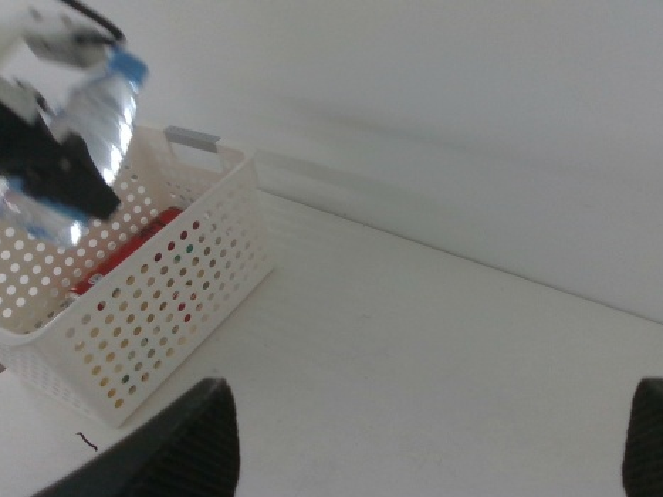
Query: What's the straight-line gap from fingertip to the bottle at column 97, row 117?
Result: roughly 0.44 m
